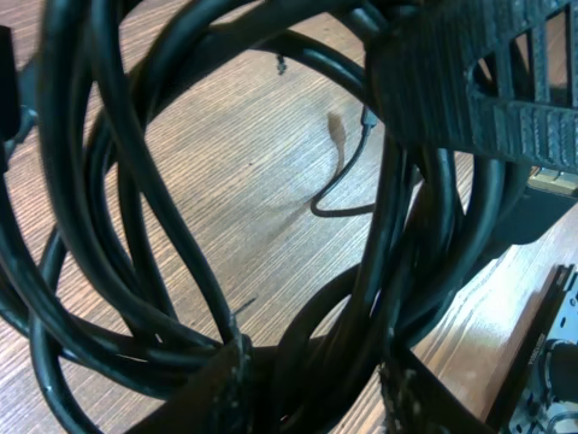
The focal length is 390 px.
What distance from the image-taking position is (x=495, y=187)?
0.079m

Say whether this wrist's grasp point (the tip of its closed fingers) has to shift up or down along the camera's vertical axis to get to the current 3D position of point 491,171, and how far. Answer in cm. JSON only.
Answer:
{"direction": "up", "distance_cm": 4.3}

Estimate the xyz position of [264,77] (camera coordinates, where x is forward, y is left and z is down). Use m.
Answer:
(0.345, 0.021, -0.122)

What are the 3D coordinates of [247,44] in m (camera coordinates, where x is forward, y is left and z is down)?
(0.082, 0.008, -0.036)

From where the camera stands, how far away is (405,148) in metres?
0.081

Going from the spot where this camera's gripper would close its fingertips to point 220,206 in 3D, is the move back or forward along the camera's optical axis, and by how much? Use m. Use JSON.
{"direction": "forward", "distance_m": 0.215}

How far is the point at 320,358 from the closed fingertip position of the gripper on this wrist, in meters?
0.002

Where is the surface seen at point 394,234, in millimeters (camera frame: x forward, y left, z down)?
(90, -25, 4)

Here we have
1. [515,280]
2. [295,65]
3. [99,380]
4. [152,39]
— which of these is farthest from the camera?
[515,280]

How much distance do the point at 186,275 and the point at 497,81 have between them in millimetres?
264

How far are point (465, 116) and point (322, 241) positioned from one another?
286mm

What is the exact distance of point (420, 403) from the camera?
0.204ft

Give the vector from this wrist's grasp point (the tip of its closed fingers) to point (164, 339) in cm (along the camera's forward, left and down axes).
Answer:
(0.7, 3.9, -0.3)

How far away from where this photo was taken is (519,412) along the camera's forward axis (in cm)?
38.6

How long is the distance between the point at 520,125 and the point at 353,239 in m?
0.304

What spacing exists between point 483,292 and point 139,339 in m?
0.417

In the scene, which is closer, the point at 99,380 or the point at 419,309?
the point at 419,309

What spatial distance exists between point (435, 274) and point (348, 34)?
36.6 cm

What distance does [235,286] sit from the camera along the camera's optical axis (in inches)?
12.00

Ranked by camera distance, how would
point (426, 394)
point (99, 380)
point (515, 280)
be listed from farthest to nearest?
point (515, 280), point (99, 380), point (426, 394)

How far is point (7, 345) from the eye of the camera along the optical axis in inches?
9.52

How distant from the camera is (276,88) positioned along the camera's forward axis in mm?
349

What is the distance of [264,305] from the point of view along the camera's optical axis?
0.312 m

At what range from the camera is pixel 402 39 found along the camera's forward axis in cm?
6.1

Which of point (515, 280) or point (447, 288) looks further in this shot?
point (515, 280)

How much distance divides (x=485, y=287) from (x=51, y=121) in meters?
0.453

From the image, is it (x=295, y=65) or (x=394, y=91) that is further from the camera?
(x=295, y=65)
